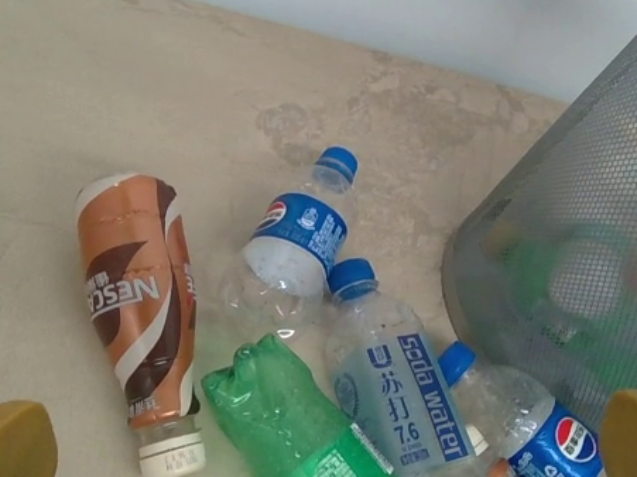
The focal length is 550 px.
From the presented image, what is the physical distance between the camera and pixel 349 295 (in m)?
0.37

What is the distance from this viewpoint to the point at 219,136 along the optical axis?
44.0 centimetres

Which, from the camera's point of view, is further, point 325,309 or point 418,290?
point 418,290

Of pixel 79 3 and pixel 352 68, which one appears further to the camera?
pixel 352 68

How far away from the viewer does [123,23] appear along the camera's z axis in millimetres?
464

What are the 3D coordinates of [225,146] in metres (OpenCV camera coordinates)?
(-0.074, -0.074, 0.437)

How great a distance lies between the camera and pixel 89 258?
296 mm

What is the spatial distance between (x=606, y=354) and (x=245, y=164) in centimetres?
28.4

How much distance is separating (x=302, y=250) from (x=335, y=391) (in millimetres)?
93

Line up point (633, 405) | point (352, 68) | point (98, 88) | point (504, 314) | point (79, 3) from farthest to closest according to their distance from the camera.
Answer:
point (352, 68), point (79, 3), point (98, 88), point (504, 314), point (633, 405)

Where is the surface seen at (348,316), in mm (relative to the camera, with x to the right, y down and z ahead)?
(19, 50, 353)

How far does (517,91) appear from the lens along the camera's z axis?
0.68 m

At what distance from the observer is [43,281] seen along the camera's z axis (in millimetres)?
324

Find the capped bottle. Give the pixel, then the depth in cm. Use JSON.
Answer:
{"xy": [297, 239], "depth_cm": 34.5}

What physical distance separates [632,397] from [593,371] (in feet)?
0.96

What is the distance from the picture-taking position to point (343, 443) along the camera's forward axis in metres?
0.28

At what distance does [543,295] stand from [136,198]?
0.838 feet

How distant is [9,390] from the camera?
288 millimetres
